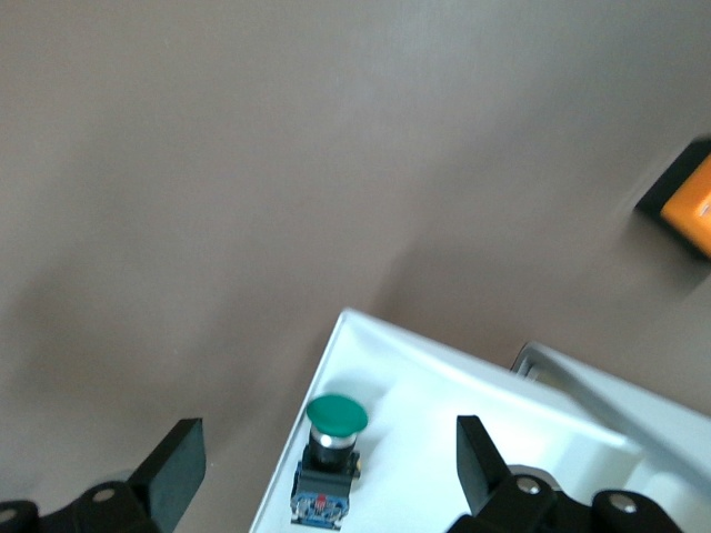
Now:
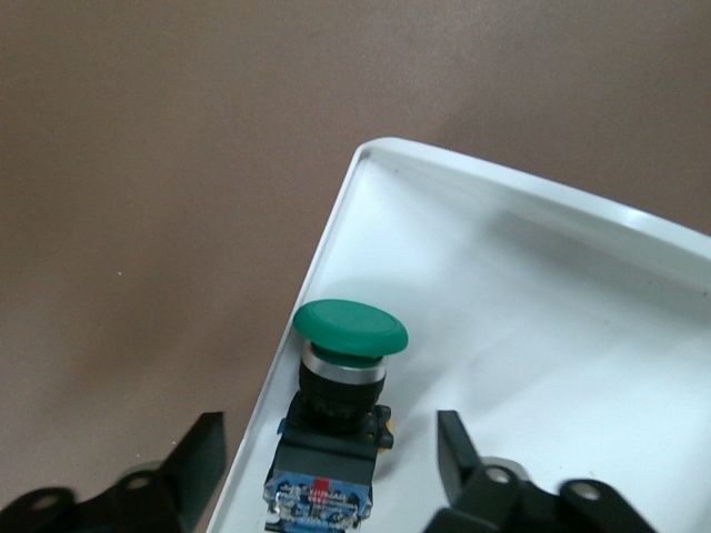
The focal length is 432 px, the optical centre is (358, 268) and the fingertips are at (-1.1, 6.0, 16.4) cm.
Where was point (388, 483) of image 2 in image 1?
[358, 495]
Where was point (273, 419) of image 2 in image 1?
[292, 463]
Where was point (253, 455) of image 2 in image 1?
[280, 483]
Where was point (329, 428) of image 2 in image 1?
[326, 468]
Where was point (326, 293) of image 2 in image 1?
[323, 391]
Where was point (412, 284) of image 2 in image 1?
[372, 383]
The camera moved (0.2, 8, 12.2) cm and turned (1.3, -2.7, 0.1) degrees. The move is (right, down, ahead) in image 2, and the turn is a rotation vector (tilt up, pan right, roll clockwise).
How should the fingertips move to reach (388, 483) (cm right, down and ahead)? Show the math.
Match in image 1: (358, 495)
Lens distortion: small, but there's too little parallax to triangulate reliably
Estimated depth ≈ 17.9 cm
Right of the camera = (x − centre x) × depth / focal length = (388 − 358) × 17.9 / 432 = 1.2 cm
Down from the camera = (y − centre y) × depth / focal length = (483 − 268) × 17.9 / 432 = 8.9 cm
From the fingertips = (right, down, depth) − fingertips = (1.2, 8.9, 17.9) − (-1.1, 6.0, 16.4) = (2.3, 2.9, 1.5) cm
Is that point where the fingertips would close? no
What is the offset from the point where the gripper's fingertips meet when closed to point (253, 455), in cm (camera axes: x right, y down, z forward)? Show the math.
Match in image 1: (280, 483)
Lens distortion: small
Corrected for the turn = (280, 483) rotated by (-1.3, 2.7, -0.1) degrees = (300, 494)
Shift in x = 300 − 253 = 47 px
Pixels from centre = 300 − 358 = -58 px
Depth = (focal length × move right − pixels from centre × move ahead) / shift = (432 × 0.2 − (-58) × 12.2) / 47 = (86.4 − (-707.6)) / 47 = 794 / 47 = 16.9 cm
Right of the camera = (x − centre x) × depth / focal length = (253 − 358) × 16.9 / 432 = -4.1 cm
Down from the camera = (y − centre y) × depth / focal length = (455 − 268) × 16.9 / 432 = 7.3 cm
From the fingertips = (right, down, depth) − fingertips = (-4.1, 7.3, 16.9) − (-1.1, 6.0, 16.4) = (-3.0, 1.3, 0.5) cm
Is that point where the fingertips would close? maybe
